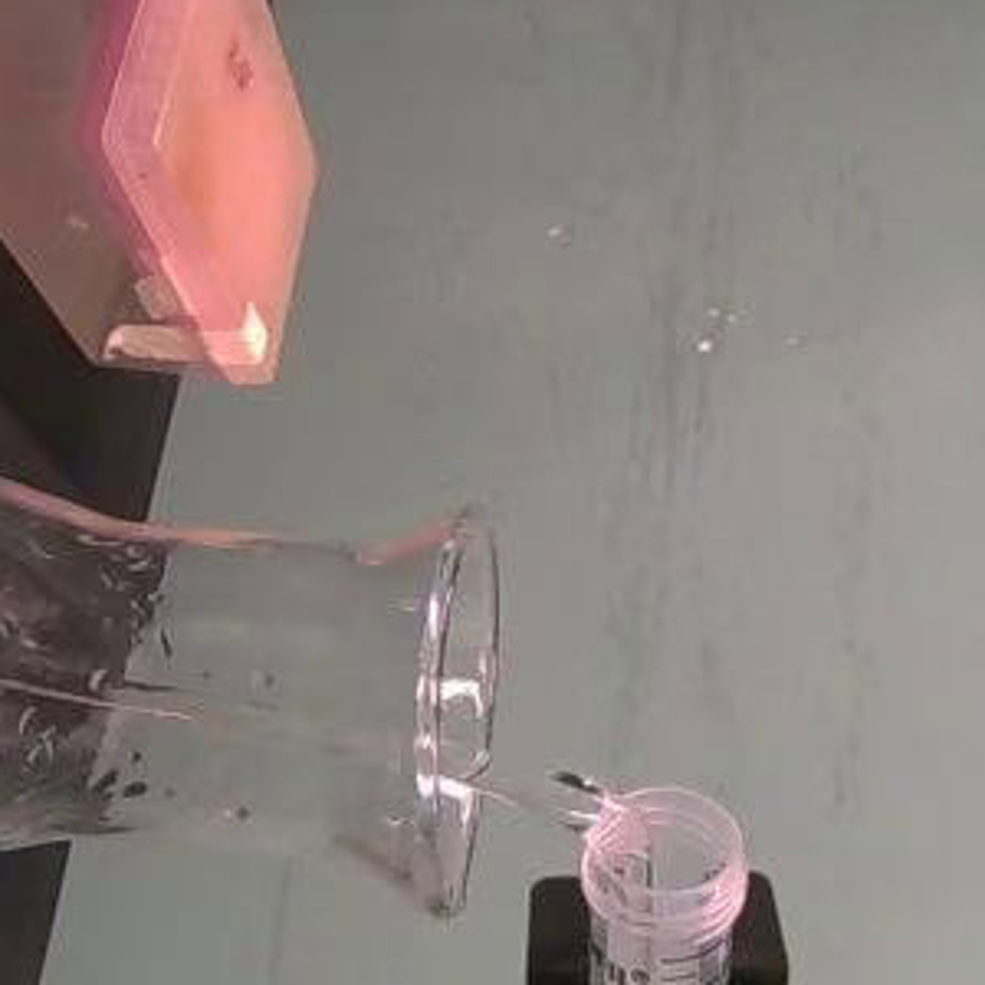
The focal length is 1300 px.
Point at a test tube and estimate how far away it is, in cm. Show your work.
Pixel: (668, 871)
Opposite edges: (592, 983), (727, 983)
Size in pixels = 727 - 592 = 135 px
True size ~ 1.5 cm
Depth = focal length * true size / size in pixels = 1300 * 1.5 / 135 = 14.4 cm
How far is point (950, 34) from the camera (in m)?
0.939
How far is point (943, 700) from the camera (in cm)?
75.4
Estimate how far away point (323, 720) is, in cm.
12.5
